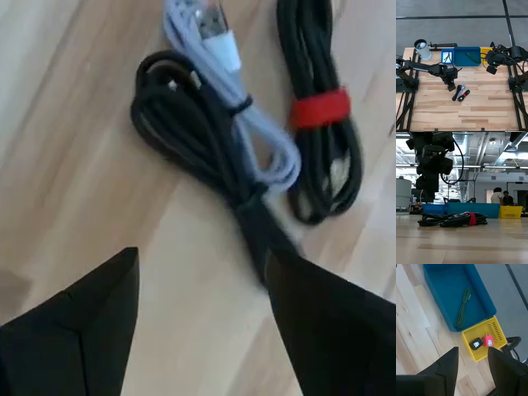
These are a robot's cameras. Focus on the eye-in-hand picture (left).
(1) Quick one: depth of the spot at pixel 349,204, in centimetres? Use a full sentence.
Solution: Relative to the camera, the spot at pixel 349,204 sits at a depth of 21.3 centimetres.
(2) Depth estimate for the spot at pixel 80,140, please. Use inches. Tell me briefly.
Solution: The spot at pixel 80,140 sits 6.2 inches from the camera.
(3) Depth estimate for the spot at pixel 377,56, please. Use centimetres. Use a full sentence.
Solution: In camera coordinates, the spot at pixel 377,56 has a depth of 22.9 centimetres.
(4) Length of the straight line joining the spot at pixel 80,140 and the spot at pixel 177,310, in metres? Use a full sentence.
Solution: The direct distance between the spot at pixel 80,140 and the spot at pixel 177,310 works out to 0.102 metres.
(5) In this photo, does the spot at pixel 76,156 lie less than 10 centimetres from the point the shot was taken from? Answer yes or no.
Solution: No
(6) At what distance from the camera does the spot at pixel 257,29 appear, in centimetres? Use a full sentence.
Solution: In camera coordinates, the spot at pixel 257,29 has a depth of 19.0 centimetres.
